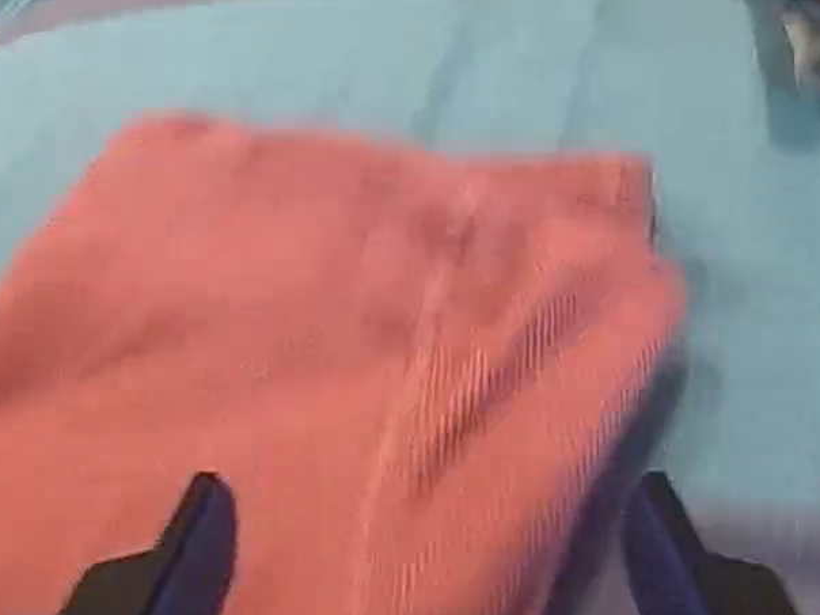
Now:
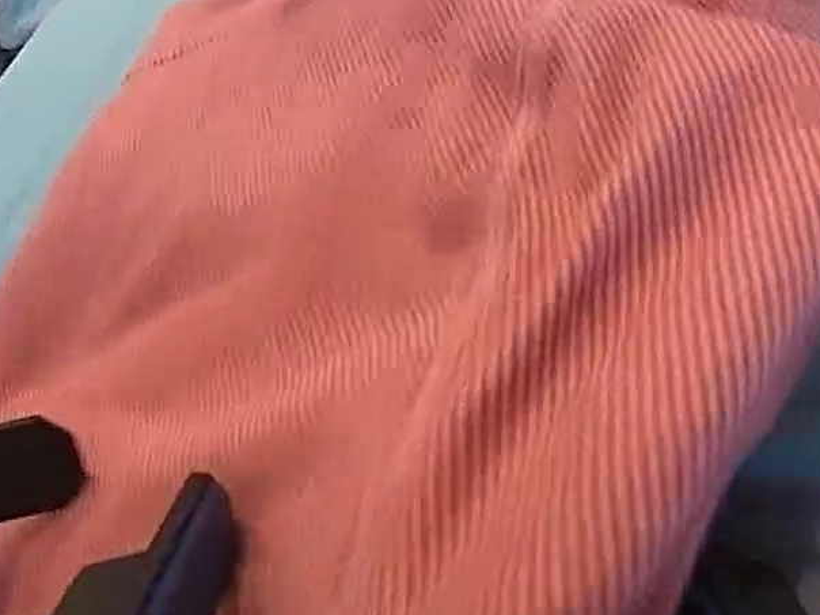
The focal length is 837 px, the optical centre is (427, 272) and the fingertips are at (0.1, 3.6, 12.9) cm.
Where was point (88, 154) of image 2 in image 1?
[54, 231]
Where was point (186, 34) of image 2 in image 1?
[148, 155]
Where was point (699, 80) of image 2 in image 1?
[571, 260]
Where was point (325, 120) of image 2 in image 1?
[288, 245]
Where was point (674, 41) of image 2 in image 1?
[554, 231]
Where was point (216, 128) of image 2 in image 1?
[184, 237]
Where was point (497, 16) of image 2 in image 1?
[427, 192]
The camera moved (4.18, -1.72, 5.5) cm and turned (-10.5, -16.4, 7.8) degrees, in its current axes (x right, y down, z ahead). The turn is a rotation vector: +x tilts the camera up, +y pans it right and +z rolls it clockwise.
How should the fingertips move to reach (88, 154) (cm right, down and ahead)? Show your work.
In image 1: (54, 231)
Lens distortion: large, but it has little effect on this depth
With the camera's turn undone = (54, 231) rotated by (10.5, 16.4, -7.8) degrees = (298, 116)
Disparity in x = 298 - 88 = 210 px
Pixels from centre = 298 - 427 = -129 px
Depth = (focal length * move right - pixels from centre * move ahead) / disparity = (837 * 4.18 - (-129) * 5.5) / 210 = (3498.66 - (-709.5)) / 210 = 4208.16 / 210 = 20.0 cm
Right of the camera ≈ -8.7 cm
Down from the camera ≈ -3.0 cm
From the fingertips = (right, down, depth) - fingertips = (-8.7, -3.0, 20.0) - (0.1, 3.6, 12.9) = (-8.8, -6.6, 7.1) cm
Would the fingertips close on that exact spot? no
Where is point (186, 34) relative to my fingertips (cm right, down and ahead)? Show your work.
In image 1: (148, 155)
Lens distortion: large, but it has little effect on this depth
With the camera's turn undone = (148, 155) rotated by (10.5, 16.4, -7.8) degrees = (368, 26)
Disparity in x = 368 - 186 = 182 px
Pixels from centre = 368 - 427 = -59 px
Depth = (focal length * move right - pixels from centre * move ahead) / disparity = (837 * 4.18 - (-59) * 5.5) / 182 = (3498.66 - (-324.5)) / 182 = 3823.16 / 182 = 21.0 cm
Right of the camera ≈ -6.4 cm
Down from the camera ≈ -6.3 cm
From the fingertips = (right, down, depth) - fingertips = (-6.4, -6.3, 21.0) - (0.1, 3.6, 12.9) = (-6.5, -9.9, 8.1) cm
Would the fingertips close on that exact spot? no
